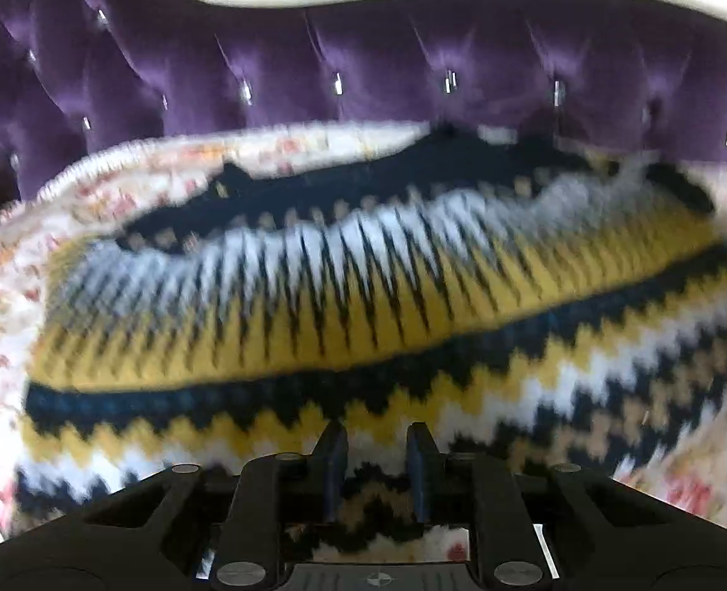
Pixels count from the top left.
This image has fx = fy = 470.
Distance from camera: which is greater, pixel (58, 554) or pixel (586, 448)?
Answer: Pixel (586, 448).
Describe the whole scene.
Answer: A knitted garment with spiky and zigzag bands of black, yellow, white, grey and tan lies spread on a pale fabric with a pinkish floral print. Behind it is a purple, button-tufted upholstered panel with shiny studs. The dark jaws of a gripper reach in from the bottom of the view, and the image is somewhat blurry.
how far away is the knitted sweater at (384, 298) from pixel (365, 400)
Answer: 47 mm.
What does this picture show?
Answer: A gripper is positioned in front of a patterned knitted garment in black, yellow, white and tan, laid on a floral fabric surface with a purple tufted backing behind it.
How far away does pixel (449, 482) sit from the point where this was shot?
Answer: 92 mm.
The knitted sweater at (384, 298) is how far from the camera?
Answer: 192 mm.
